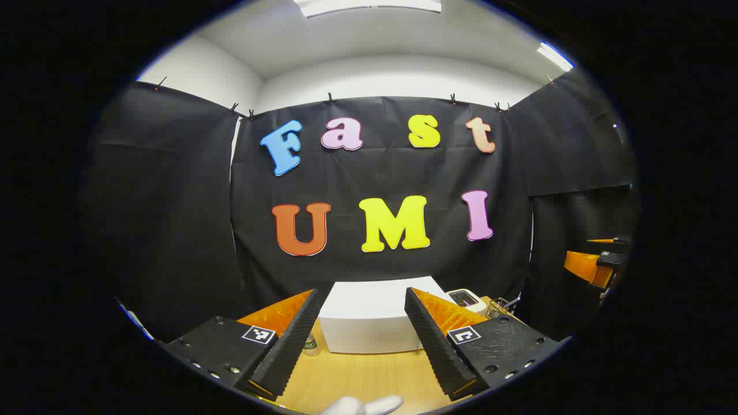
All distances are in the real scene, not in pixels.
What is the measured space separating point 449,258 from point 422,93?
3.648 ft

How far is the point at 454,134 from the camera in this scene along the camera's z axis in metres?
0.883

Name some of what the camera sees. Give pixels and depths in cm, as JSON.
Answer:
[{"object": "white microwave oven", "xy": [372, 323], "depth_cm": 41.0}]

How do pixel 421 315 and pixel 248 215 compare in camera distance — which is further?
pixel 248 215

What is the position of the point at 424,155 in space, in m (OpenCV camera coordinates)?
(0.289, -0.319, 0.875)

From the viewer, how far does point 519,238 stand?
0.786 metres

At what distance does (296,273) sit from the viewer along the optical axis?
0.817 meters

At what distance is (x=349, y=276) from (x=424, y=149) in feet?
2.668

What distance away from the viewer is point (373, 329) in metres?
0.410

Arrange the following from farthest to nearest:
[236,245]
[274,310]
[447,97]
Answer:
1. [447,97]
2. [236,245]
3. [274,310]

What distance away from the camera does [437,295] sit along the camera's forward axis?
486mm

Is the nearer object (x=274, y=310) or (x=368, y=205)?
(x=274, y=310)

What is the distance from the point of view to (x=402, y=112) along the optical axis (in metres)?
0.887

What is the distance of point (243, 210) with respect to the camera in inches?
32.04

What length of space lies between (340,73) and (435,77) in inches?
26.24

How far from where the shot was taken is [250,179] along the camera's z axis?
83.5cm

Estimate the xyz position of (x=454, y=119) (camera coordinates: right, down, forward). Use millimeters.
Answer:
(518, -620, 890)

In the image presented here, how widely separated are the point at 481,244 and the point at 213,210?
1.377 metres
